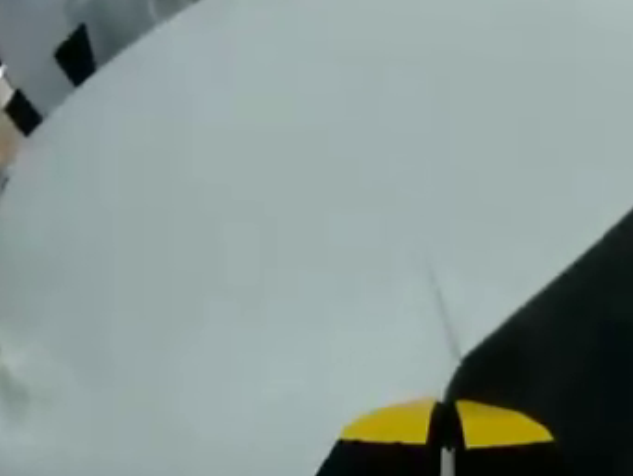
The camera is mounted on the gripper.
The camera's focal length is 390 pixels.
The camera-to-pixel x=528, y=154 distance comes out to 17.2 cm.
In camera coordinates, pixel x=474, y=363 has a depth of 12.1 cm.
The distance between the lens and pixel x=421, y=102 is 22.9 cm.
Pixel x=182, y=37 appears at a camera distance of 60.9 cm.
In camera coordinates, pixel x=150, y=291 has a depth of 24.4 cm.
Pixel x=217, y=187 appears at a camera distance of 27.0 cm.
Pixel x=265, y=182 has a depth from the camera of 24.8 cm.
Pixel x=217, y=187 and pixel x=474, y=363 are 20.8 cm apart.
